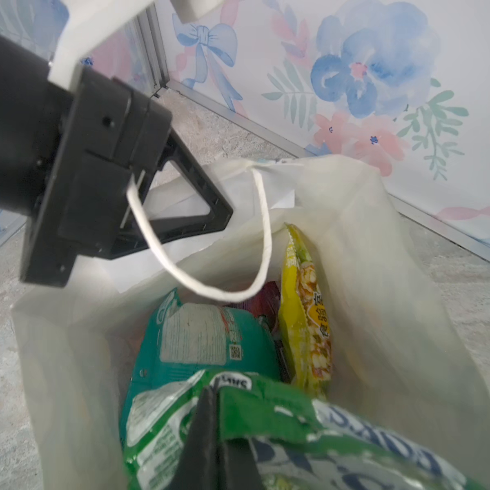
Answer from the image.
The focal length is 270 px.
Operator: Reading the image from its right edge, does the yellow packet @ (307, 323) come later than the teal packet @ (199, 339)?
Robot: No.
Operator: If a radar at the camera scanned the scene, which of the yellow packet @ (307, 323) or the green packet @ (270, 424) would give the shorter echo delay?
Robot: The green packet.
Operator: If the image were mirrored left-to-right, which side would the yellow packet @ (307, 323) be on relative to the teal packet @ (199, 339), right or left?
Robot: Left.
